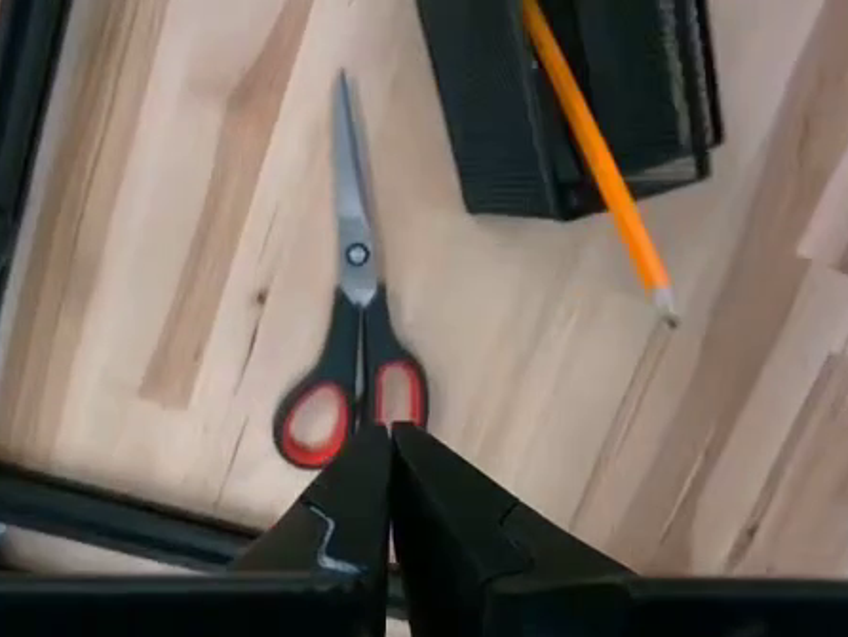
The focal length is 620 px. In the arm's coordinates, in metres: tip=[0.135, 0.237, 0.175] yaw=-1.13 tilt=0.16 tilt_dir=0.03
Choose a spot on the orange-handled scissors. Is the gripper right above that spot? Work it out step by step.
Orange-handled scissors: at (358, 331)
Where the gripper would land: (343, 308)
Gap right in the image ≈ 0.008 m
Gap up in the image ≈ -0.011 m
Image right, in the arm's axes = (cos(yaw), sin(yaw)) = (cos(-1.13), sin(-1.13)) = (0.427, -0.904)
Image up, in the arm's axes = (-sin(yaw), cos(yaw)) = (0.904, 0.427)
Move = gap right × image right + gap up × image up = 0.008 × (0.427, -0.904) + (-0.011) × (0.904, 0.427) = (-0.007, -0.012) m
New position = tip + move = (0.135, 0.237) + (-0.007, -0.012) = (0.128, 0.225) m
Length of the move = √((-0.007)² + (-0.012)²) = 0.014 m
Lined up (within 0.02 m)? 0.014 < 0.02, so yes
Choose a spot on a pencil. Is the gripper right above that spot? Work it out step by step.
Pencil: at (597, 173)
Where the gripper would land: (343, 308)
Gap right in the image ≈ 0.084 m
Gap up in the image ≈ 0.056 m
Image right, in the arm's axes = (cos(yaw), sin(yaw)) = (cos(-1.13), sin(-1.13)) = (0.427, -0.904)
Image up, in the arm's axes = (-sin(yaw), cos(yaw)) = (0.904, 0.427)
Move = gap right × image right + gap up × image up = 0.084 × (0.427, -0.904) + 0.056 × (0.904, 0.427) = (0.086, -0.052) m
New position = tip + move = (0.135, 0.237) + (0.086, -0.052) = (0.221, 0.185) m
Length of the move = √(0.086² + (-0.052)²) = 0.100 m
Lined up (within 0.02 m)? 0.100 ≥ 0.02, so no
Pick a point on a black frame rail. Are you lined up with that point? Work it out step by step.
Black frame rail: at (18, 137)
Where the gripper would land: (343, 308)
Gap right in the image ≈ -0.133 m
Gap up in the image ≈ 0.075 m
Image right, in the arm's axes = (cos(yaw), sin(yaw)) = (cos(-1.13), sin(-1.13)) = (0.427, -0.904)
Image up, in the arm's axes = (-sin(yaw), cos(yaw)) = (0.904, 0.427)
Move = gap right × image right + gap up × image up = -0.133 × (0.427, -0.904) + 0.075 × (0.904, 0.427) = (0.011, 0.152) m
New position = tip + move = (0.135, 0.237) + (0.011, 0.152) = (0.146, 0.389) m
Length of the move = √(0.011² + 0.152²) = 0.152 m
Lined up (within 0.02 m)? 0.152 ≥ 0.02, so no
